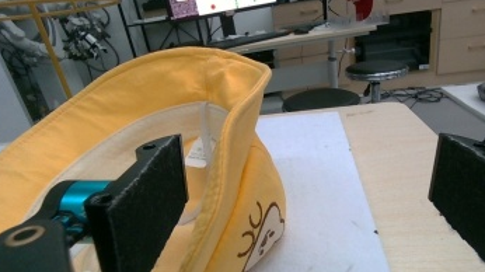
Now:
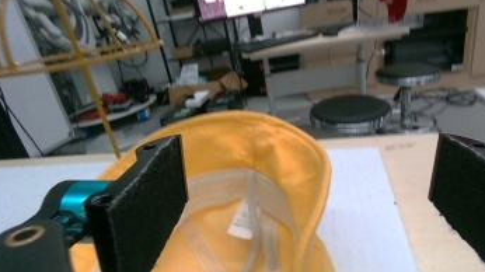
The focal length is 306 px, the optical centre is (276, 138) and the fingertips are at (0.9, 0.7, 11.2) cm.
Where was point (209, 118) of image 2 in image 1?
[163, 54]
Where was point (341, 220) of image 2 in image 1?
[297, 164]
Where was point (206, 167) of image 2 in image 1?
[161, 104]
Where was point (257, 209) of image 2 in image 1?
[211, 143]
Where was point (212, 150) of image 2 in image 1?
[166, 86]
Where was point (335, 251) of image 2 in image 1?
[290, 186]
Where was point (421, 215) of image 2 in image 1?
[375, 161]
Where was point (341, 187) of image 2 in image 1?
[300, 140]
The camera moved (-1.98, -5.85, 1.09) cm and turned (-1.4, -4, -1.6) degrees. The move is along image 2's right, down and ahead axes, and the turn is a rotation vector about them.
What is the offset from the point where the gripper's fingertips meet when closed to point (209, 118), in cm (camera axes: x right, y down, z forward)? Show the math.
Same point in image 1: (163, 54)
Lens distortion: small
Corrected for the turn = (163, 54) rotated by (1.4, 4, 1.6) degrees = (188, 45)
Shift in y = 45 - 118 = -73 px
Pixels from centre = 45 - 138 = -93 px
Depth = (focal length * move down - pixels from centre * move ahead) / shift = (306 * (-5.85) - (-93) * 1.09) / (-73) = (-1790.1 - (-101.37)) / (-73) = -1688.73 / (-73) = 23.1 cm
Right of the camera = (x - centre x) * depth / focal length = (209 - 276) * 23.1 / 306 = -5.1 cm
Down from the camera = (y - centre y) * depth / focal length = (118 - 138) * 23.1 / 306 = -1.5 cm
From the fingertips = (right, down, depth) - fingertips = (-5.1, -1.5, 23.1) - (0.9, 0.7, 11.2) = (-6.0, -2.2, 11.9) cm
Between the fingers? no
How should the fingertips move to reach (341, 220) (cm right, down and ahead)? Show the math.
Same point in image 1: (297, 164)
Lens distortion: small
Corrected for the turn = (297, 164) rotated by (1.4, 4, 1.6) degrees = (318, 158)
Shift in y = 158 - 220 = -62 px
Pixels from centre = 158 - 138 = 20 px
Depth = (focal length * move down - pixels from centre * move ahead) / shift = (306 * (-5.85) - 20 * 1.09) / (-62) = (-1790.1 - 21.8) / (-62) = -1811.9 / (-62) = 29.2 cm
Right of the camera = (x - centre x) * depth / focal length = (341 - 276) * 29.2 / 306 = 6.2 cm
Down from the camera = (y - centre y) * depth / focal length = (220 - 138) * 29.2 / 306 = 7.8 cm
From the fingertips = (right, down, depth) - fingertips = (6.2, 7.8, 29.2) - (0.9, 0.7, 11.2) = (5.3, 7.1, 18.0) cm
Between the fingers? no
